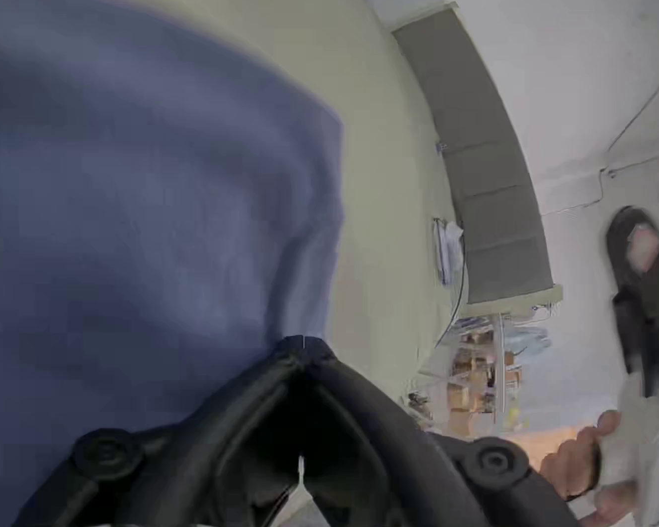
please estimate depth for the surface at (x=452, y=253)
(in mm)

711 millimeters

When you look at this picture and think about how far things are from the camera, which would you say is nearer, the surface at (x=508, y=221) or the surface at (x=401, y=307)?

the surface at (x=401, y=307)

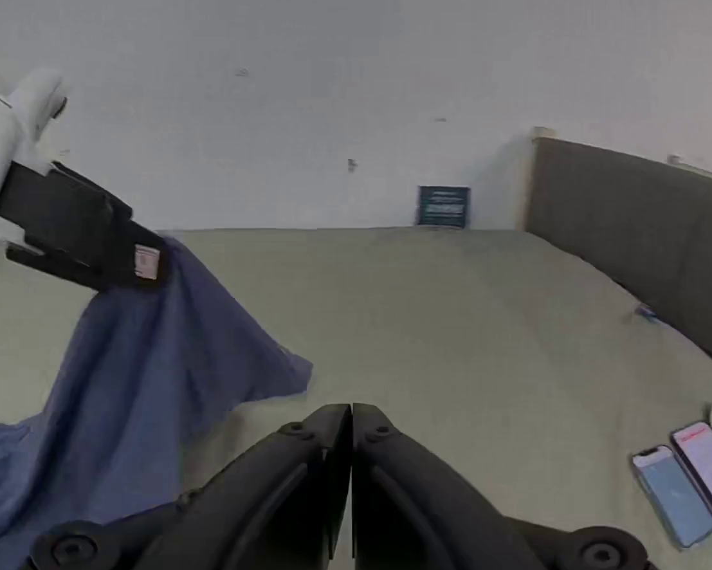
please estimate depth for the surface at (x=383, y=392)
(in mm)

450 millimeters

